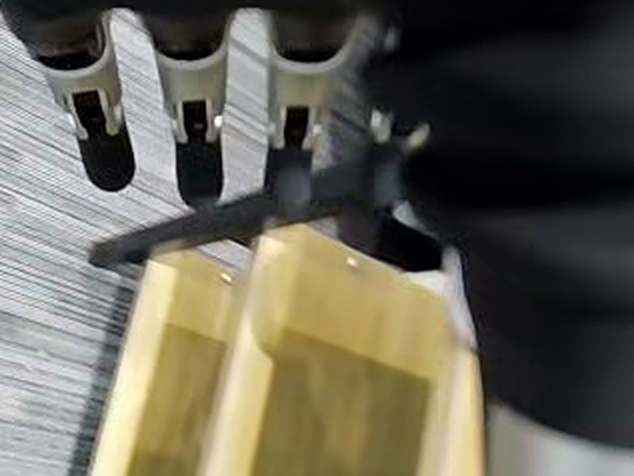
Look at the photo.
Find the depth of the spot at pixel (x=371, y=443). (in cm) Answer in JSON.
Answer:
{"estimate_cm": 49.2}
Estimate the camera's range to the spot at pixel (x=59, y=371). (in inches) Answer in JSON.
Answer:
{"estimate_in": 24.5}
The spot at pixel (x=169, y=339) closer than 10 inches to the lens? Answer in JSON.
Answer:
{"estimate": false}
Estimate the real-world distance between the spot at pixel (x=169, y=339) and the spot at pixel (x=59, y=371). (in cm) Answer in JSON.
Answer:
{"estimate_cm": 13.2}
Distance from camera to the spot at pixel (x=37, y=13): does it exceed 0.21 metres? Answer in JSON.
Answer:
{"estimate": false}
